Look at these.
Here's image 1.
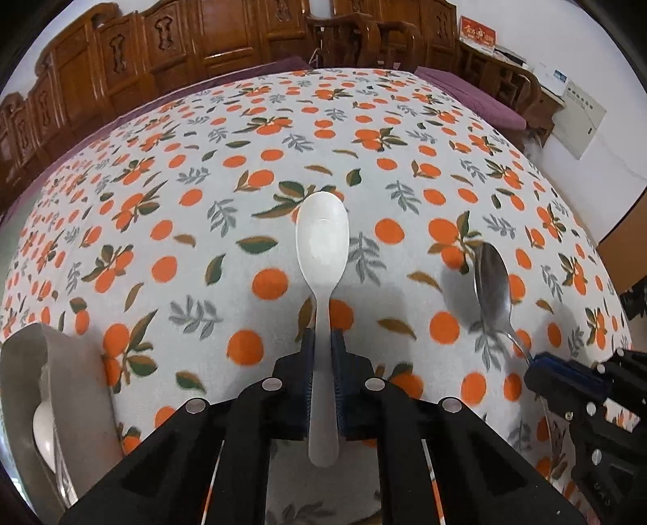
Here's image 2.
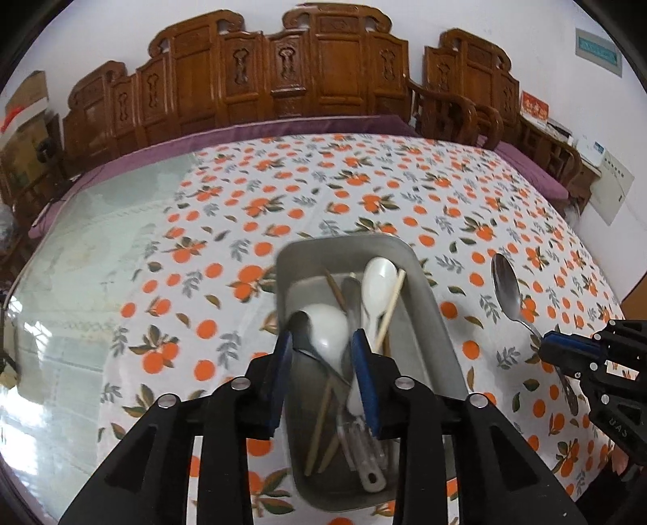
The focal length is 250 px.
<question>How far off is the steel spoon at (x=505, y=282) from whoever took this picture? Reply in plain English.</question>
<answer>It's roughly 0.136 meters from the lens.</answer>
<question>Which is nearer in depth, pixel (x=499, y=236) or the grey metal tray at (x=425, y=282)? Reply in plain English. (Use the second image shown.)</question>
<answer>The grey metal tray at (x=425, y=282), by the look of it.</answer>
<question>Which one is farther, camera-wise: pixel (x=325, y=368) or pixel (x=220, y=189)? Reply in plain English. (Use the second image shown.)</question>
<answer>Pixel (x=220, y=189) is the more distant one.</answer>
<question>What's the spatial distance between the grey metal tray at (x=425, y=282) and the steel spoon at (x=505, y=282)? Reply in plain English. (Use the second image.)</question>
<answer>I'd say 0.069 meters.</answer>
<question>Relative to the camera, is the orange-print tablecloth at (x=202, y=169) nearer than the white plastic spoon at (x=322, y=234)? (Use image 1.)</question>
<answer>no</answer>
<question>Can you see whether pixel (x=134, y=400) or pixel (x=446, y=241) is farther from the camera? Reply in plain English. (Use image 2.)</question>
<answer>The more distant is pixel (x=446, y=241).</answer>
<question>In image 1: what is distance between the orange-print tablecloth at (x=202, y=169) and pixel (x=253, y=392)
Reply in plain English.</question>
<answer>I'd say 0.207 meters.</answer>
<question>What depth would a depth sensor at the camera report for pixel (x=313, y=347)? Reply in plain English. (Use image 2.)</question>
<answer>The depth is 0.188 meters.</answer>
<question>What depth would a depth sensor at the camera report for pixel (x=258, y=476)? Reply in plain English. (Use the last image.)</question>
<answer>It's 0.139 meters away.</answer>
